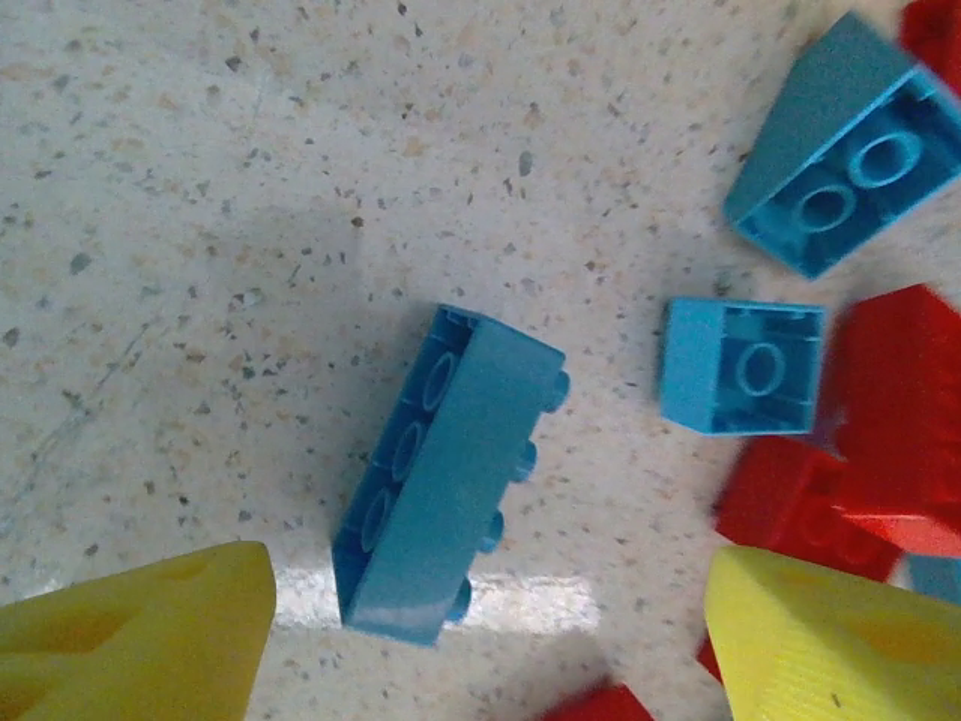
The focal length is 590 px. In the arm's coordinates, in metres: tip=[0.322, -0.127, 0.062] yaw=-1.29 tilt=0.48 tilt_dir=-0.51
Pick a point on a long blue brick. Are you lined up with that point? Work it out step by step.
Long blue brick: at (443, 473)
Going straight down, the gripper lands at: (454, 527)
Gap right in the image ≈ -0.002 m
Gap up in the image ≈ 0.011 m
Image right, in the arm's axes = (cos(yaw), sin(yaw)) = (cos(-1.29), sin(-1.29)) = (0.277, -0.961)
Image up, in the arm's axes = (-sin(yaw), cos(yaw)) = (0.961, 0.277)
Move = gap right × image right + gap up × image up = -0.002 × (0.277, -0.961) + 0.011 × (0.961, 0.277) = (0.010, 0.005) m
New position = tip + move = (0.322, -0.127) + (0.010, 0.005) = (0.332, -0.122) m
Length of the move = √(0.010² + 0.005²) = 0.011 m
Lined up (within 0.02 m)? 0.011 < 0.02, so yes
